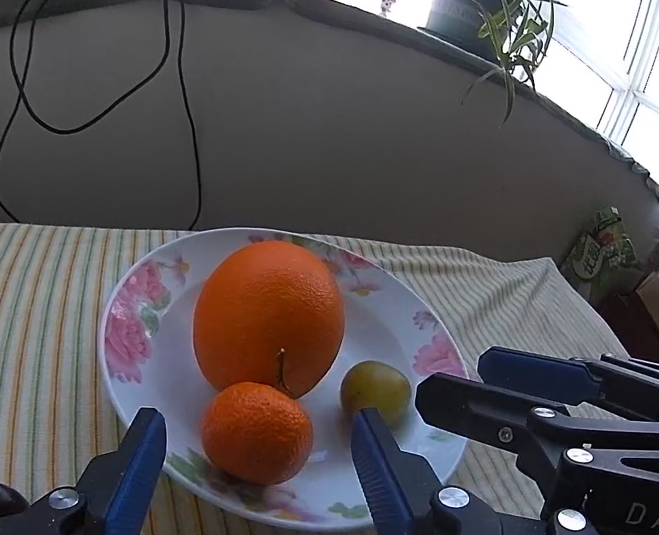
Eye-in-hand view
- Depth to the spot at <597, 342>, please.
- Approximately 347 mm.
- What's the camera's distance to the spot at <614, 340>?
- The camera is 363 mm from the spot at <614, 340>.
- Any idea how far the spot at <457, 380> is from the spot at <515, 330>?
- Somewhere around 216 mm.
